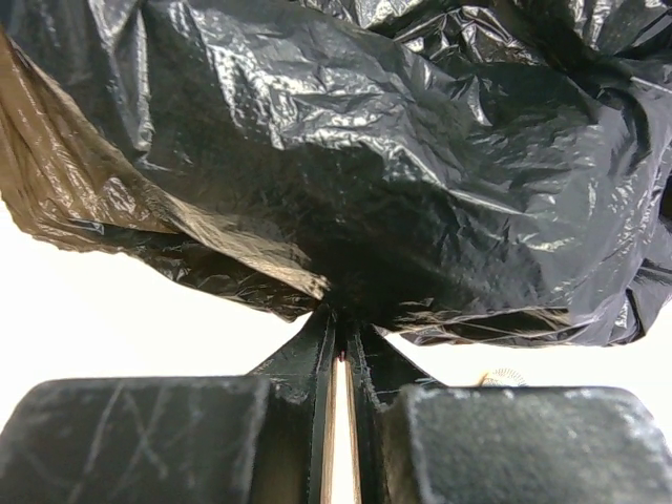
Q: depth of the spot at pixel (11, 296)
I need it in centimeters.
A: Around 28.8 centimeters.
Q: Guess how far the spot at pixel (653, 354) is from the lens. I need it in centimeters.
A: It's about 52.1 centimeters away.
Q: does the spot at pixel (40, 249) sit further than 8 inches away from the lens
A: Yes
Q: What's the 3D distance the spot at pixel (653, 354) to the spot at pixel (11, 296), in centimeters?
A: Close to 67.8 centimeters.
